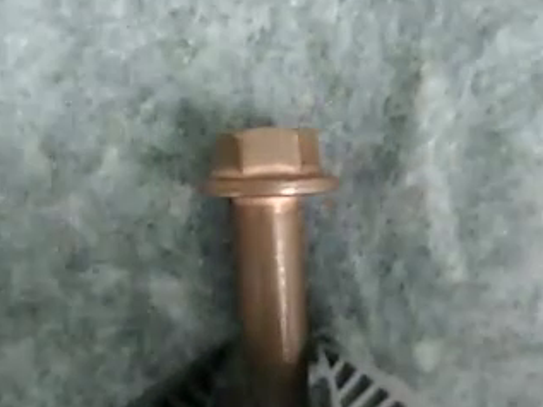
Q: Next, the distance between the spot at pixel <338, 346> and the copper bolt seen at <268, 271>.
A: 17 millimetres.
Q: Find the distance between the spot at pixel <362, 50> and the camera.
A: 120 millimetres.
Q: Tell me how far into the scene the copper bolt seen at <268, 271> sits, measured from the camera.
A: 109 millimetres.
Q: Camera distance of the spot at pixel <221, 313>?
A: 120 millimetres.
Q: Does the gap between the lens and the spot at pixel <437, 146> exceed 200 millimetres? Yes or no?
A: No.
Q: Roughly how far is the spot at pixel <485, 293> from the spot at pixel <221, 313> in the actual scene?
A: 41 millimetres.
